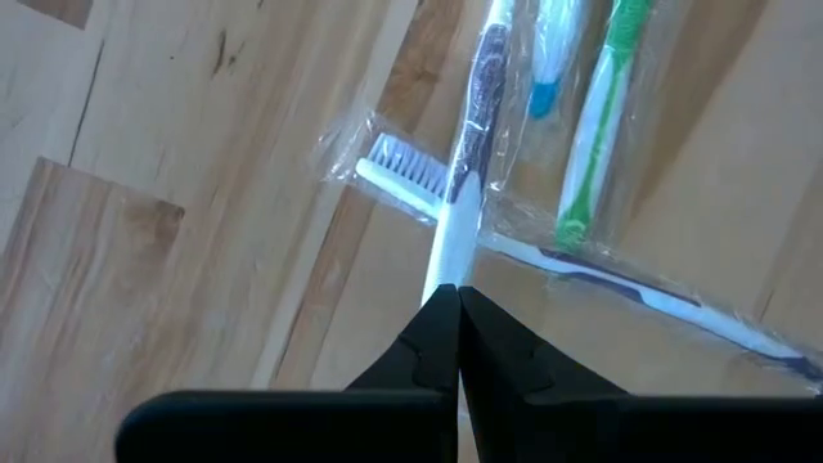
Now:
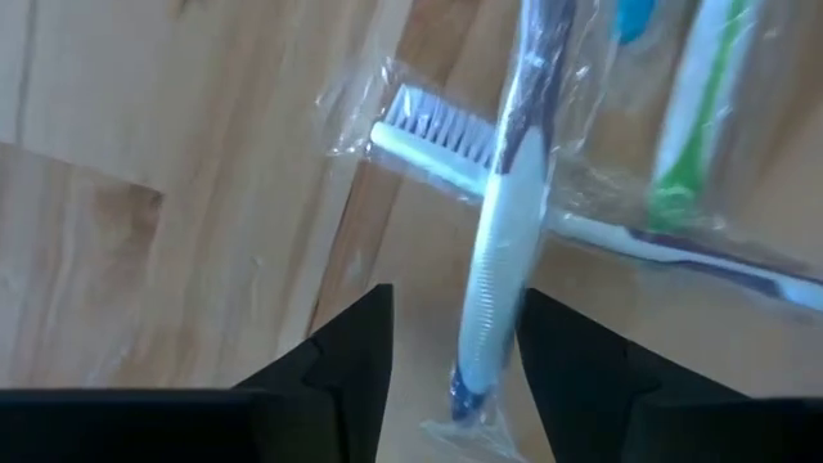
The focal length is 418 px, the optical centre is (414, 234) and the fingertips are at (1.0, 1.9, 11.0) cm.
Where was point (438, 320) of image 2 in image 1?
[397, 317]
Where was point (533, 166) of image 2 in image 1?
[472, 199]
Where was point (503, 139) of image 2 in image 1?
[452, 179]
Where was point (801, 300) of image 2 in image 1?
[656, 305]
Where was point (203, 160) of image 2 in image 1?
[221, 183]
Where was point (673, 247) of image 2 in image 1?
[570, 263]
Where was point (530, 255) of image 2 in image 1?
[469, 265]
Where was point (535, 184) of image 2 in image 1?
[473, 212]
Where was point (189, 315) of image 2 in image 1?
[195, 309]
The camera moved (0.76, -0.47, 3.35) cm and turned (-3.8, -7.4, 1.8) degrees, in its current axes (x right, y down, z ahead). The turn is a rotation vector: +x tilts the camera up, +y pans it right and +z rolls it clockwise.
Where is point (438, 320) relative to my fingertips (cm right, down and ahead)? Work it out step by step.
Match in image 1: (397, 317)
Lens distortion: small
Without the rotation = (397, 317) rotated by (3.8, 7.4, -1.8) degrees = (453, 288)
Shift in y = 288 − 320 = -32 px
Pixels from centre = 288 − 234 = 54 px
Depth = (focal length × move down − pixels from centre × move ahead) ÷ shift = (418 × (-0.47) − 54 × 3.35) ÷ (-32) = (-196.46 − 180.9) ÷ (-32) = -377.36 ÷ (-32) = 11.8 cm
Right of the camera = (x − centre x) × depth ÷ focal length = (438 − 414) × 11.8 ÷ 418 = 0.7 cm
Down from the camera = (y − centre y) × depth ÷ focal length = (320 − 234) × 11.8 ÷ 418 = 2.4 cm
Offset = (right, down, depth) − fingertips = (0.7, 2.4, 11.8) − (1.0, 1.9, 11.0) = (-0.3, 0.5, 0.8) cm
If I closed now, would that point be between the fingertips? maybe
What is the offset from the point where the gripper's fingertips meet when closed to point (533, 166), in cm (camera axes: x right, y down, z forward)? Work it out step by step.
Match in image 1: (472, 199)
Lens distortion: small
Without the rotation = (472, 199) rotated by (3.8, 7.4, -1.8) degrees = (527, 167)
Shift in x = 527 − 533 = -6 px, too small to triangulate
Estimated depth ≈ 9.0 cm
Right of the camera = (x − centre x) × depth ÷ focal length = (533 − 414) × 9.0 ÷ 418 = 2.6 cm
Down from the camera = (y − centre y) × depth ÷ focal length = (166 − 234) × 9.0 ÷ 418 = -1.5 cm
Offset = (right, down, depth) − fingertips = (2.6, -1.5, 9.0) − (1.0, 1.9, 11.0) = (1.6, -3.4, -2.0) cm
If I closed now, would that point be between the fingertips? no
